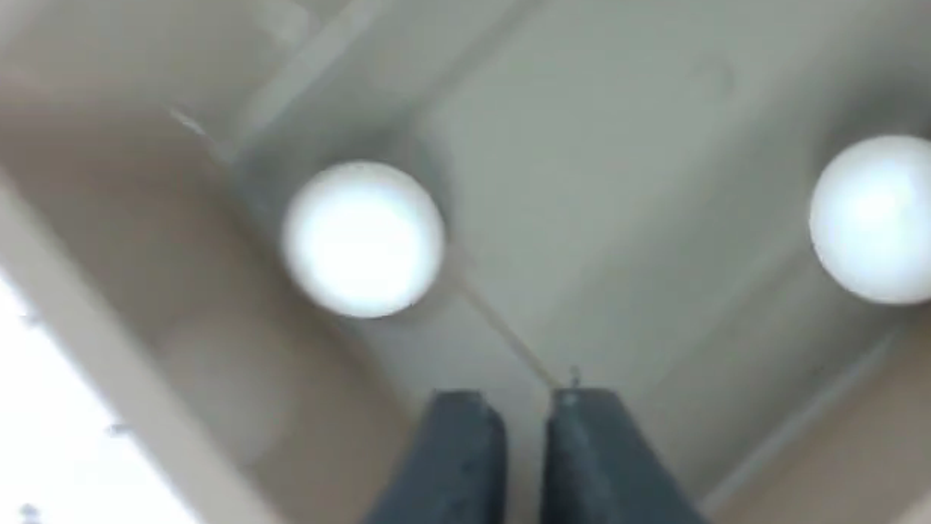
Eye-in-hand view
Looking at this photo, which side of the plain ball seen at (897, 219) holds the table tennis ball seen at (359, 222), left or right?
left
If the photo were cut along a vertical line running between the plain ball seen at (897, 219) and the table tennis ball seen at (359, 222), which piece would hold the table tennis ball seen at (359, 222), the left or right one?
left
